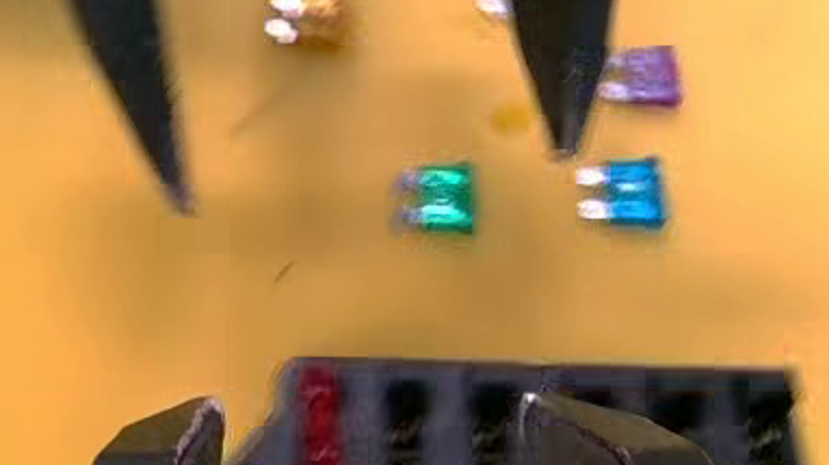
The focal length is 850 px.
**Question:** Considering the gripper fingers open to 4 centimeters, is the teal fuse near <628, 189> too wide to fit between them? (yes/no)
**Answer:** No

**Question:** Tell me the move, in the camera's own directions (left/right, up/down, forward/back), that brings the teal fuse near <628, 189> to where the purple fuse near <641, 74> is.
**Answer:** Right 1.0 centimeters / up 3.3 centimeters / forward 1.6 centimeters

